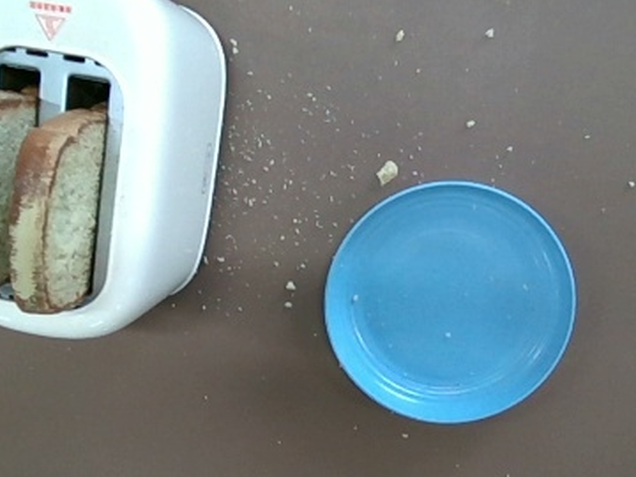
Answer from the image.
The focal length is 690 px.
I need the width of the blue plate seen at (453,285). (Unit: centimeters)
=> 19.7
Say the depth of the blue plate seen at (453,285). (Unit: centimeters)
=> 55.9
